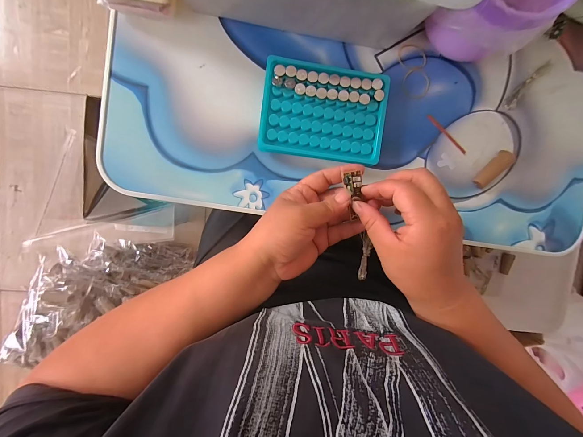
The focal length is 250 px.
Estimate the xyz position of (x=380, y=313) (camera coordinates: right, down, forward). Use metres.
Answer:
(0.083, 0.088, 0.236)

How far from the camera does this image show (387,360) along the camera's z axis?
0.185 metres

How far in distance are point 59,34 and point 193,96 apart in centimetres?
84.5

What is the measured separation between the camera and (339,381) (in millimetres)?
170

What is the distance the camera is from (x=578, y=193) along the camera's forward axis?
0.318m

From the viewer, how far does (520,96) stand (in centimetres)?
30.0

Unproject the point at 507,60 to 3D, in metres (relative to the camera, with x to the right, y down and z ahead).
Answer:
(0.257, -0.188, 0.299)

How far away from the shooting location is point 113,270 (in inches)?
23.32

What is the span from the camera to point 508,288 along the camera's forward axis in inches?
23.95

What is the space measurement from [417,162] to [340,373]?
245 millimetres

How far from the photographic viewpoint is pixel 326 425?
15.5 centimetres

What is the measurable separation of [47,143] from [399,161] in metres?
0.990

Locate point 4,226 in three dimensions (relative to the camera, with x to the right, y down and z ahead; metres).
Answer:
(-0.865, 0.024, 0.765)

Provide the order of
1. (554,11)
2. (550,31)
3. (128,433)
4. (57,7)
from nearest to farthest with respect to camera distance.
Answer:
1. (128,433)
2. (554,11)
3. (550,31)
4. (57,7)

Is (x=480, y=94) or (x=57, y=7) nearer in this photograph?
(x=480, y=94)

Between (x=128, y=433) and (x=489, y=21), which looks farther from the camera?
(x=489, y=21)

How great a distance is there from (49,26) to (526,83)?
114.7 cm

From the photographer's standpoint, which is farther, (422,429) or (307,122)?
(307,122)

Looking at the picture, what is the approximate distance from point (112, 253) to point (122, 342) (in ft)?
1.746

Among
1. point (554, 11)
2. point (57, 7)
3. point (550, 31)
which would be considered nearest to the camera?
point (554, 11)

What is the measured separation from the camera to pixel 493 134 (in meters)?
0.305

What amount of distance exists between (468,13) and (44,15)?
3.575 feet

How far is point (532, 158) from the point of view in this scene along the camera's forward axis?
0.310 m
